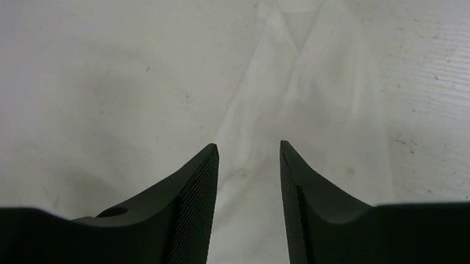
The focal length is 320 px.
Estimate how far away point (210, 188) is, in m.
0.129
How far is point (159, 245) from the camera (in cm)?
6.7
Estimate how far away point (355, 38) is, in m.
0.212
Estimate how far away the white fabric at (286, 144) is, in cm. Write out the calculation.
Real size ~ 13.0 cm
Opposite edges: (216, 139), (388, 153)
Apparent size = sqrt((388 - 216)**2 + (153 - 139)**2) = 173 px
Distance from the camera = focal length * real size / apparent size = 320 * 13.0 / 173 = 24.0 cm
